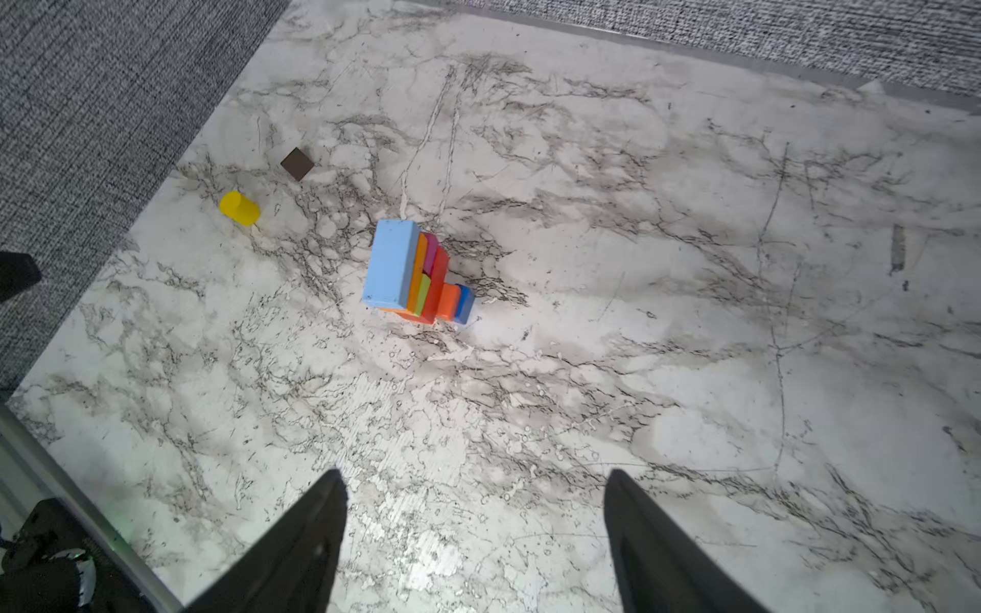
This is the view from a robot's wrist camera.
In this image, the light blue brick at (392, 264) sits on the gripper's left.
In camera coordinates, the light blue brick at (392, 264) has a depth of 9.6 inches.
